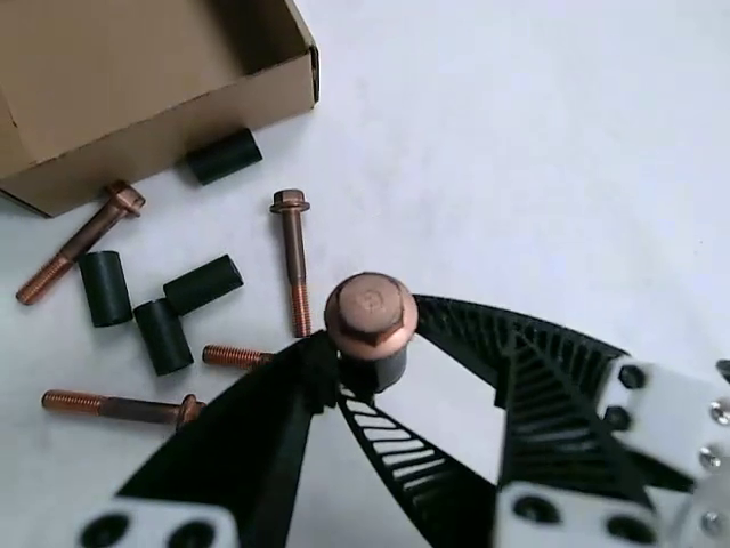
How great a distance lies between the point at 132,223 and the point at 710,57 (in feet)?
1.14

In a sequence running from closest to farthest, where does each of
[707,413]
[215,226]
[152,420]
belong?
[707,413]
[152,420]
[215,226]

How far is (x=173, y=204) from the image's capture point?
0.27 meters

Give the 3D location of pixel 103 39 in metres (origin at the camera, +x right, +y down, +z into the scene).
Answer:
(-0.142, -0.126, 0.280)

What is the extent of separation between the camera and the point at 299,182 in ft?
0.91

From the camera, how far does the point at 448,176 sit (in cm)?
28.4

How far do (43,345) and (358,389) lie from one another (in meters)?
0.19

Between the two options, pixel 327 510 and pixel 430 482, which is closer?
pixel 430 482

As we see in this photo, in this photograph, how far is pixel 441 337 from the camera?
142 mm

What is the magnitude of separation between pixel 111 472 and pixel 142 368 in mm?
49

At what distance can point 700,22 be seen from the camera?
0.31 metres

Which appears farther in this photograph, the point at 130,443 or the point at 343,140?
the point at 343,140

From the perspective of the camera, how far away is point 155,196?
26.8cm

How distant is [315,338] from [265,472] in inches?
1.70

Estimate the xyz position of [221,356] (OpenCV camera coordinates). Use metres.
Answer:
(-0.068, 0.040, 0.247)

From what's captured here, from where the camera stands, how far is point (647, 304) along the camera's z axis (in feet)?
0.91

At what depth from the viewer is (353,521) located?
0.806 ft

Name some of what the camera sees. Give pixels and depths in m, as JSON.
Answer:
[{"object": "copper bolt", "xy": [367, 314], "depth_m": 0.114}]
